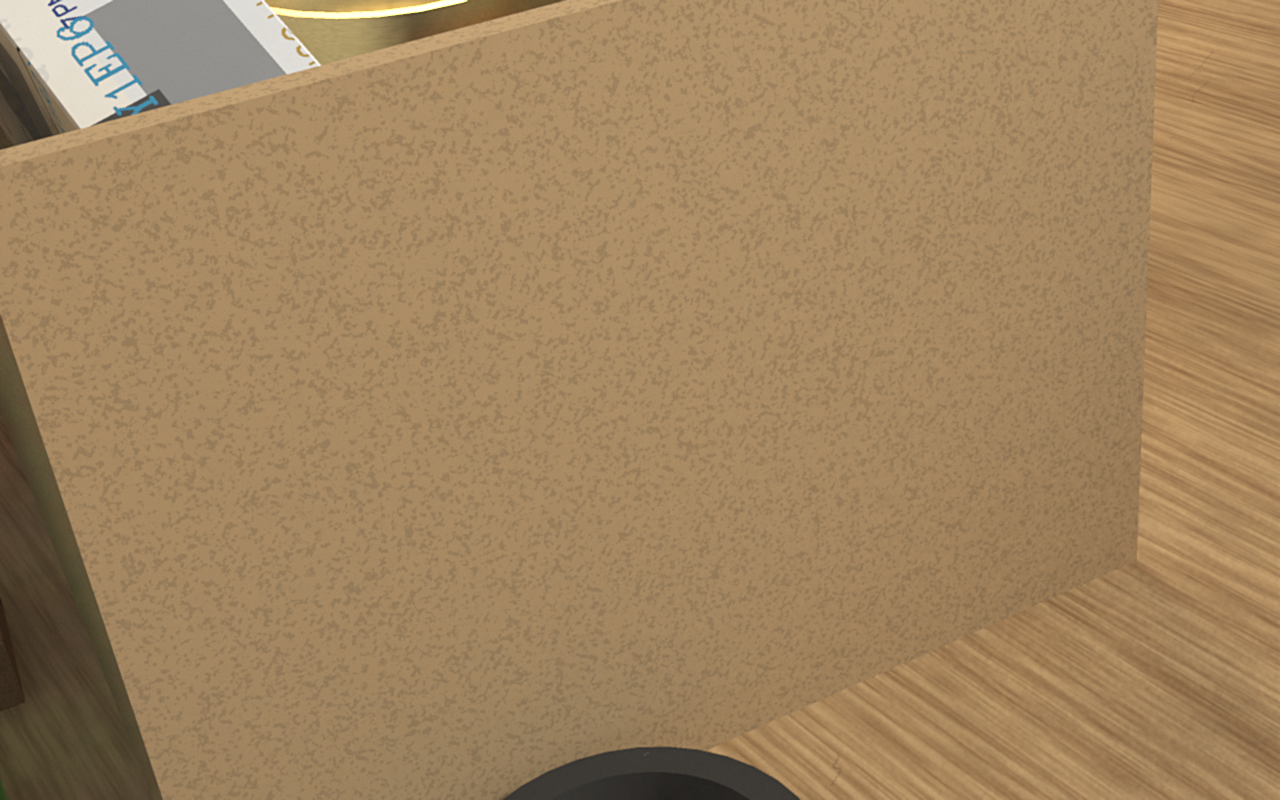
> The spot at pixel (x=286, y=434) vs the spot at pixel (x=82, y=650): is the first one farther from the camera? Format: JSON
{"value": false}
> quick check: the spot at pixel (x=954, y=82) or the spot at pixel (x=294, y=293) closer to cam? Format: JSON
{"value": "spot at pixel (x=294, y=293)"}
> Not the pixel distance, the real one: how far is the spot at pixel (x=954, y=82) from the spot at pixel (x=509, y=285)? Measure in inches. Format: JSON
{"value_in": 5.0}
> Taking 10 inches as the threshold, is the spot at pixel (x=786, y=569) beyond it from the camera? Format: JSON
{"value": true}
> does the camera sit more than 7 inches from the spot at pixel (x=101, y=259)
Format: JSON
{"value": true}
> I want to know how far the spot at pixel (x=509, y=285) is from the camera. Measure in inches. Format: JSON
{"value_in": 16.0}
> What's the as-the-crow-flies distance from the spot at pixel (x=82, y=650) to the spot at pixel (x=286, y=434)? Measure in inches. Format: JSON
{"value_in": 8.6}
> Could you tell me how far apart the spot at pixel (x=294, y=293) and the spot at pixel (x=786, y=569) really are? Measure in inches. Format: JSON
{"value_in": 6.7}
